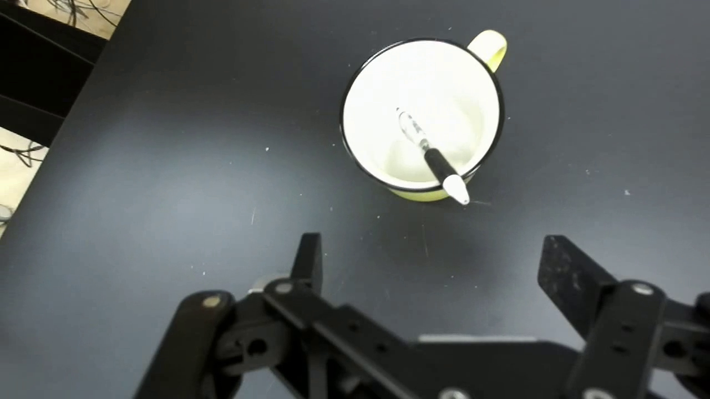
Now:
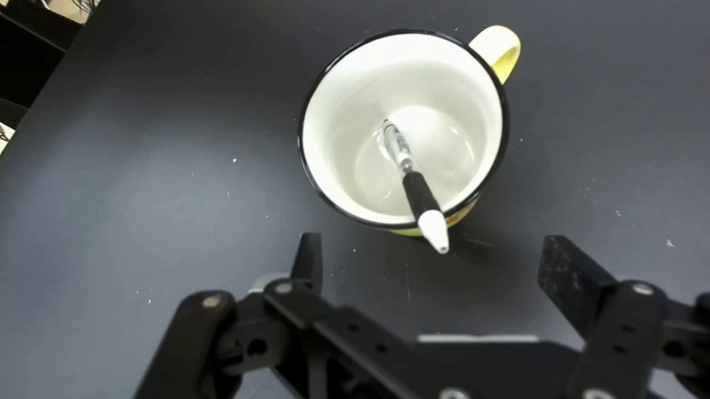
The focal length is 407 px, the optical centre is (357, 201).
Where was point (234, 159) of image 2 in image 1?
[266, 148]
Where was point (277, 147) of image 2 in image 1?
[303, 138]
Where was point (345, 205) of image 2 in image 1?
[381, 178]
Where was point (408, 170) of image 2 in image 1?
[427, 148]
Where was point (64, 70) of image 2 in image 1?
[96, 79]
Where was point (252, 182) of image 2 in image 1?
[283, 169]
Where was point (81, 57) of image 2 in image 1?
[111, 67]
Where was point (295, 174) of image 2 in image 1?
[321, 159]
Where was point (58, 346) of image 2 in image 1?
[122, 322]
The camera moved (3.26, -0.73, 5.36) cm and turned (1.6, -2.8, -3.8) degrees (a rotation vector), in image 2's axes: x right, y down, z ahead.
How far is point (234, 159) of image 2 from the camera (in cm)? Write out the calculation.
Match in image 1: (266, 148)
Lens distortion: small
Without the rotation = (266, 148) rotated by (-1.6, 2.8, 3.8) degrees = (290, 155)
Disparity in x = 290 - 234 = 56 px
Pixels from centre = 290 - 357 = -67 px
Depth = (focal length * move right - pixels from centre * move ahead) / disparity = (407 * 3.26 - (-67) * 5.36) / 56 = (1326.82 - (-359.12)) / 56 = 1685.94 / 56 = 30.1 cm
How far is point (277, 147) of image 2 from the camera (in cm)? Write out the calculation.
Match in image 1: (303, 138)
Lens distortion: small
Without the rotation = (303, 138) rotated by (-1.6, 2.8, 3.8) degrees = (327, 147)
Disparity in x = 327 - 277 = 50 px
Pixels from centre = 327 - 357 = -30 px
Depth = (focal length * move right - pixels from centre * move ahead) / disparity = (407 * 3.26 - (-30) * 5.36) / 50 = (1326.82 - (-160.8)) / 50 = 1487.62 / 50 = 29.8 cm
